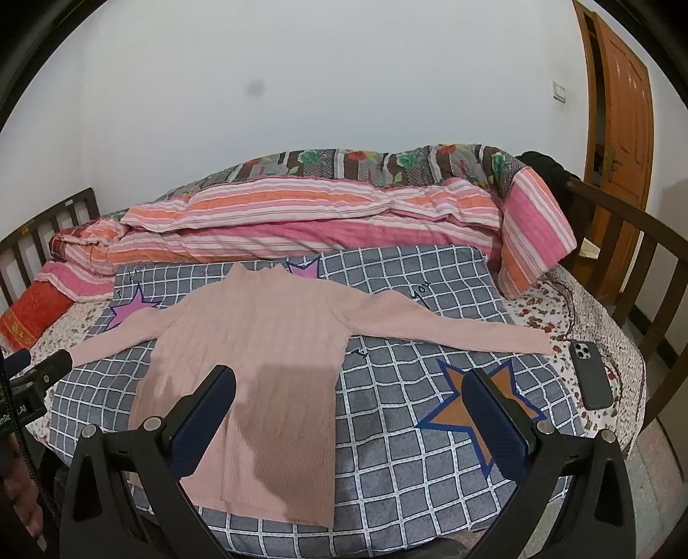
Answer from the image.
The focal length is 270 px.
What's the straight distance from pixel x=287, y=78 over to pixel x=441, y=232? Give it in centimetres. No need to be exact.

67 cm

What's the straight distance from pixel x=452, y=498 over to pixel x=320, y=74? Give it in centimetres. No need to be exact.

101 cm

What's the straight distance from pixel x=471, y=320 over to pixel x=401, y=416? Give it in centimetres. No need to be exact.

26 cm

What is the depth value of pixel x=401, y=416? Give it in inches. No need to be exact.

12 in

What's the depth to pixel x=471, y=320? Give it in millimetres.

466 mm

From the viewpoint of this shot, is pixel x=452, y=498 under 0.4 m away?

yes

